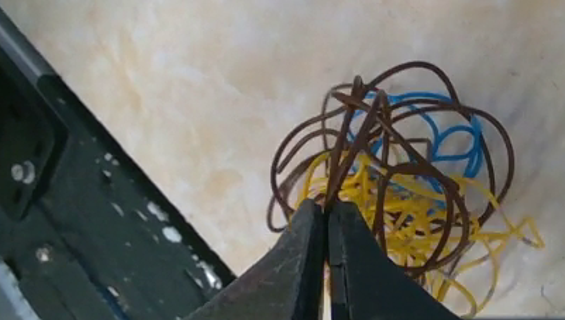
Of pixel column 164, row 296 and pixel column 543, row 102, the one farther from the camera is pixel column 164, row 296.
Of pixel column 9, row 72 and pixel column 150, row 281, the one farther from the camera is pixel column 9, row 72.
Of pixel column 341, row 11 and pixel column 200, row 140, the one farther from the camera is pixel column 200, row 140.
